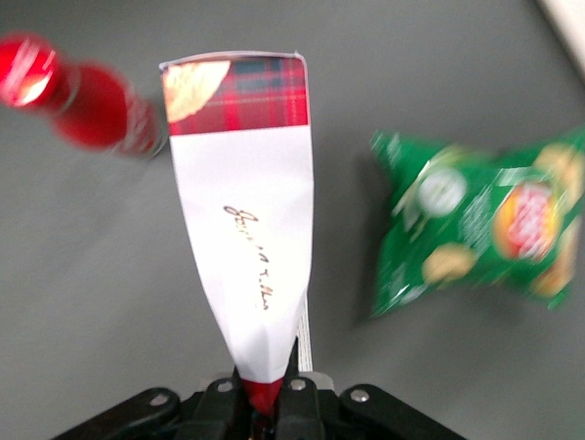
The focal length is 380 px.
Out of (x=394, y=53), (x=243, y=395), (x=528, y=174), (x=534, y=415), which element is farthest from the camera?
(x=534, y=415)

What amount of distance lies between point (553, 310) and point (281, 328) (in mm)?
414

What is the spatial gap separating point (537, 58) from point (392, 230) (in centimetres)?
23.4

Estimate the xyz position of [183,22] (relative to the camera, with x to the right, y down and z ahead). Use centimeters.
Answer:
(-9.6, -17.2, 33.4)

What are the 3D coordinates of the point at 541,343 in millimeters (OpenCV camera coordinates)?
(275, 137, 411)

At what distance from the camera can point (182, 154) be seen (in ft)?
0.37

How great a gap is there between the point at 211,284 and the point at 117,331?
287mm

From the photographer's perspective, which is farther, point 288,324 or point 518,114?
point 518,114

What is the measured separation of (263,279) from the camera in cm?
11.5

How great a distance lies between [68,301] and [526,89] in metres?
0.48

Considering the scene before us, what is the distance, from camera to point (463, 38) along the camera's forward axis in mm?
367

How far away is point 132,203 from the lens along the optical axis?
340mm

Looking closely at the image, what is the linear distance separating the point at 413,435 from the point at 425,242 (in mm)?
243

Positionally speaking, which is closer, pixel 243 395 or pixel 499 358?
pixel 243 395

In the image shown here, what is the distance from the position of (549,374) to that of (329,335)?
260 mm

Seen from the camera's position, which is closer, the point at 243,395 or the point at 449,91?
the point at 243,395

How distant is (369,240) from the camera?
372 mm

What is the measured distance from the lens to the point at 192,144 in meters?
0.11

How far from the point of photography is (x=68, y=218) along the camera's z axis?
1.096ft

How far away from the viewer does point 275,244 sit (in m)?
0.12

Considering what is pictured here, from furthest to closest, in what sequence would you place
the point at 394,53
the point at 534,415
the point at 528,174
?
the point at 534,415 → the point at 394,53 → the point at 528,174

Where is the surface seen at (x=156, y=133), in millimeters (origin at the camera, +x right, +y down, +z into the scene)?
(-112, -71, 315)

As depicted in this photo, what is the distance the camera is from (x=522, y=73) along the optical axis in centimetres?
37.9
